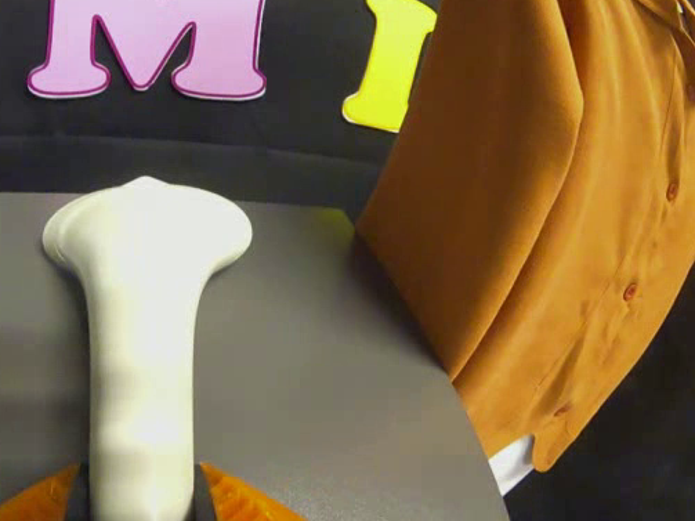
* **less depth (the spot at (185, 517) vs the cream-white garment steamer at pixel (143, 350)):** The spot at (185, 517)
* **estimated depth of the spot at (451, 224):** 0.25 m
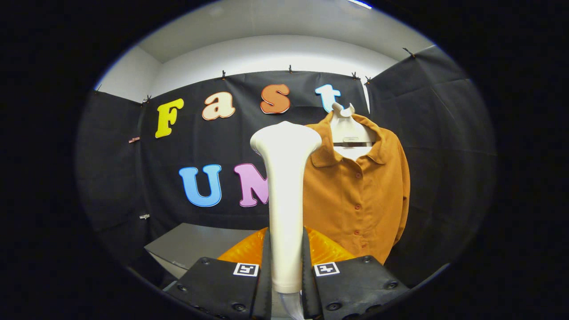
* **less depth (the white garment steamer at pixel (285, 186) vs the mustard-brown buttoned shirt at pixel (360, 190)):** The white garment steamer
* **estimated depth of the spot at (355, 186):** 0.35 m
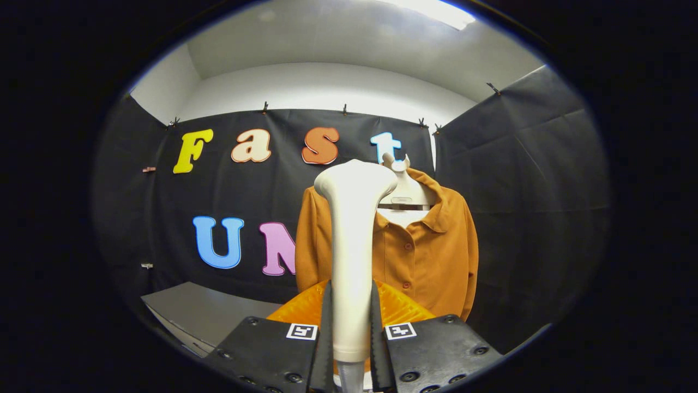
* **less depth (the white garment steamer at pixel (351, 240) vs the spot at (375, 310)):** The spot at (375, 310)
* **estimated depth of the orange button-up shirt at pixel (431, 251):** 0.35 m
